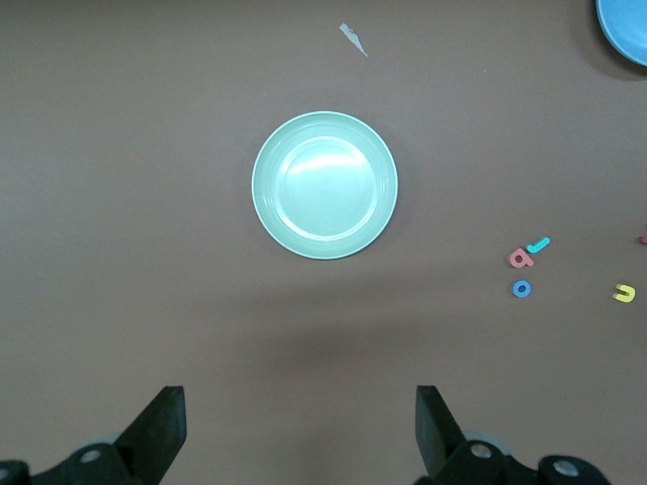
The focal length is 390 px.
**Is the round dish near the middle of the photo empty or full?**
The round dish near the middle is empty.

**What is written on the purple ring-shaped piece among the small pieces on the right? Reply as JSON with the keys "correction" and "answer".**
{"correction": "The ring-shaped piece is blue, not purple.", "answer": "No writing is visible on it."}

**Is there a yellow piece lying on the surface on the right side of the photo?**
Yes, there is.

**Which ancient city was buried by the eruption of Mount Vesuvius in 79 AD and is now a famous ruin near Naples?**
Pompeii

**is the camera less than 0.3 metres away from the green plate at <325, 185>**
no

